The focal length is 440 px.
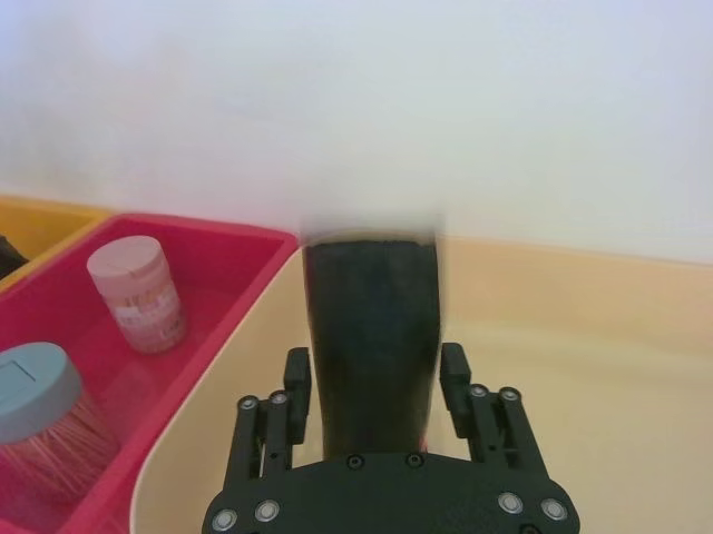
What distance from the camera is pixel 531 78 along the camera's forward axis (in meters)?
0.25

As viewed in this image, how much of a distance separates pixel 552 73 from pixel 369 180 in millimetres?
133

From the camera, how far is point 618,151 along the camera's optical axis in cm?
25.4

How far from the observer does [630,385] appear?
29.8 centimetres

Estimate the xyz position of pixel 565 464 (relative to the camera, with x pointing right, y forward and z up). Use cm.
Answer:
(12.4, 26.0, -11.8)

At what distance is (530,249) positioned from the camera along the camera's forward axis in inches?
11.90

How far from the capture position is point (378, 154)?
0.30 metres

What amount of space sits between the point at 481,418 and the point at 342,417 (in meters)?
0.05

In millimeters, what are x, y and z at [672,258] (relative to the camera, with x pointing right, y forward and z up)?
(202, 279, 6)

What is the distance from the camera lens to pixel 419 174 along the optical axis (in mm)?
302

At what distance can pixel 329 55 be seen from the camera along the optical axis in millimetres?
274

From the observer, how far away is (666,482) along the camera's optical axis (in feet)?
0.81

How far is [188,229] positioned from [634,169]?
1.071 feet

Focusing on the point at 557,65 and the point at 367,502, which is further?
the point at 557,65

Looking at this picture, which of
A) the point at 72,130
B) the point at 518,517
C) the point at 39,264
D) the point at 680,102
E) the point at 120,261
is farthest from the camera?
the point at 72,130

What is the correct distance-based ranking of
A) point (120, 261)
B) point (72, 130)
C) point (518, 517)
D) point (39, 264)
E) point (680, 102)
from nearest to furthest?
point (518, 517), point (680, 102), point (120, 261), point (39, 264), point (72, 130)

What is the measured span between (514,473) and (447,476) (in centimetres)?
1.7

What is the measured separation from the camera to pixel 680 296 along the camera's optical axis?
11.07 inches

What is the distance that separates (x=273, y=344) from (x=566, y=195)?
0.21 meters

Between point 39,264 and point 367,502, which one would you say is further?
point 39,264

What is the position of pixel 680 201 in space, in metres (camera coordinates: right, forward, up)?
(0.192, 0.258, 0.039)

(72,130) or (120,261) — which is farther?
(72,130)

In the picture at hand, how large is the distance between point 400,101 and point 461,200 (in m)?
0.08
